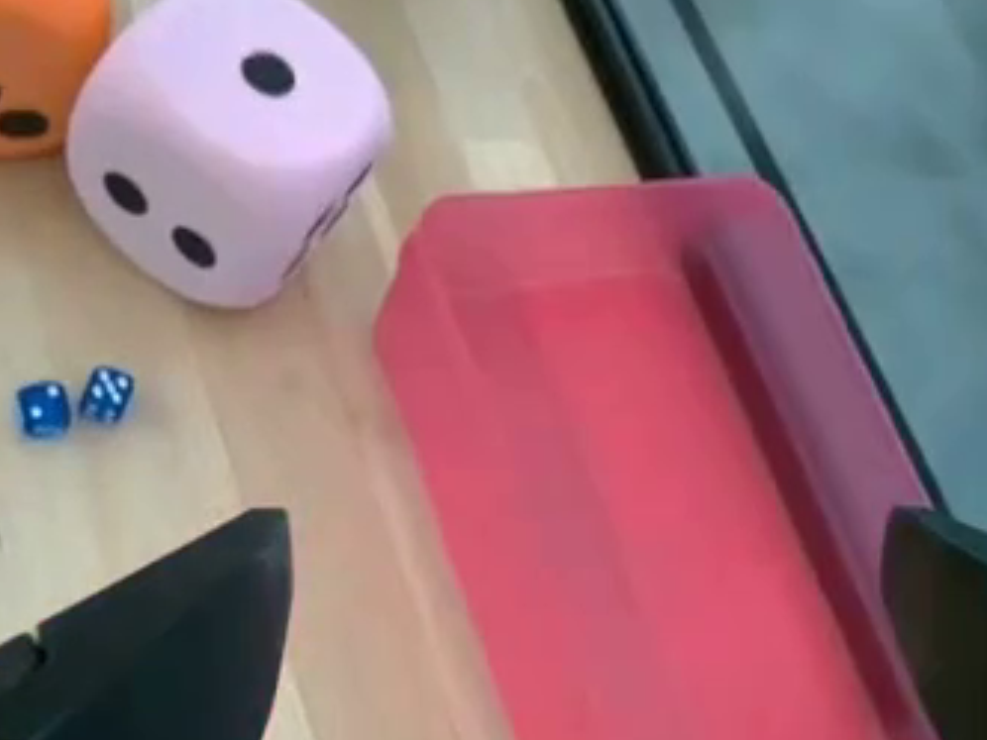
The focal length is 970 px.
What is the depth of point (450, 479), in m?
0.339
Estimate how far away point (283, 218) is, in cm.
29.2
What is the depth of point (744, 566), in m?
0.416
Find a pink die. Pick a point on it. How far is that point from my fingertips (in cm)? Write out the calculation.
Where the fingertips would meet: pixel (603, 553), depth ≈ 10.9 cm
Pink die: pixel (224, 141), depth ≈ 27.6 cm
Ahead = object depth - fingertip depth = 27.6 - 10.9 = 16.7 cm
Right of the fingertips ≈ -9.2 cm
Down from the fingertips ≈ -9.0 cm
Total distance = √(ahead² + right² + down²) = √(16.7² + (-9.2)² + (-9.0)²) = 21.1 cm
